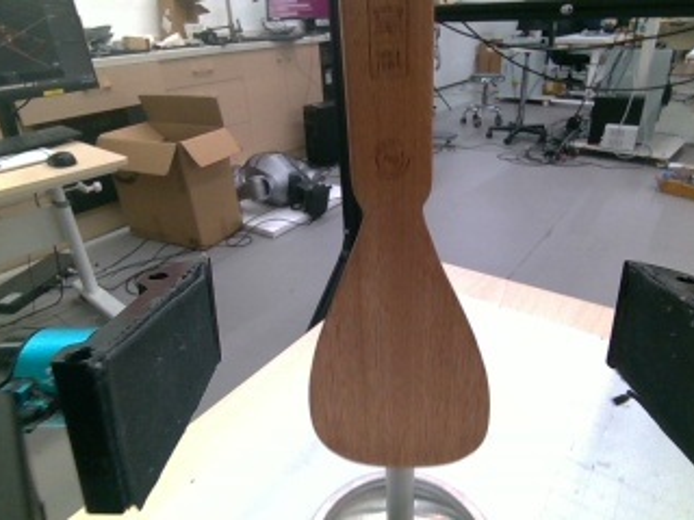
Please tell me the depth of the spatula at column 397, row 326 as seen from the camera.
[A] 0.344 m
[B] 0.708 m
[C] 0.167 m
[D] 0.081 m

C

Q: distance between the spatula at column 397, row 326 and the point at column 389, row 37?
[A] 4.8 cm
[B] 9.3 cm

B

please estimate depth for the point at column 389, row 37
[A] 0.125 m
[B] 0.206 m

A

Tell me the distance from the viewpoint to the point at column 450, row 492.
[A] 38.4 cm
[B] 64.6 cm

A

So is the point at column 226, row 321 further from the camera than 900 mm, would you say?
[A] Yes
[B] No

A

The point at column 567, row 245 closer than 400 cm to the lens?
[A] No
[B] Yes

B

